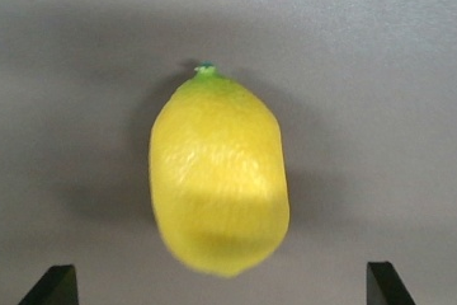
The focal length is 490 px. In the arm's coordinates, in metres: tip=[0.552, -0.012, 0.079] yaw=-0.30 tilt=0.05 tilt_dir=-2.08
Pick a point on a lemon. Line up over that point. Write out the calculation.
Lemon: at (218, 179)
Going straight down, the gripper lands at: (226, 241)
Gap right in the picture ≈ -0.003 m
Gap up in the picture ≈ 0.024 m
Picture right, in the arm's axes = (cos(yaw), sin(yaw)) = (cos(-0.30), sin(-0.30)) = (0.955, -0.296)
Picture up, in the arm's axes = (-sin(yaw), cos(yaw)) = (0.296, 0.955)
Move = gap right * picture right + gap up * picture up = -0.003 * (0.955, -0.296) + 0.024 * (0.296, 0.955) = (0.004, 0.024) m
Target = tip + move = (0.552, -0.012) + (0.004, 0.024) = (0.556, 0.012) m
Length of the move = sqrt(0.004^2 + 0.024^2) = 0.024 m
Lined up before the move (within 0.02 m)? 0.024 >= 0.02, so no
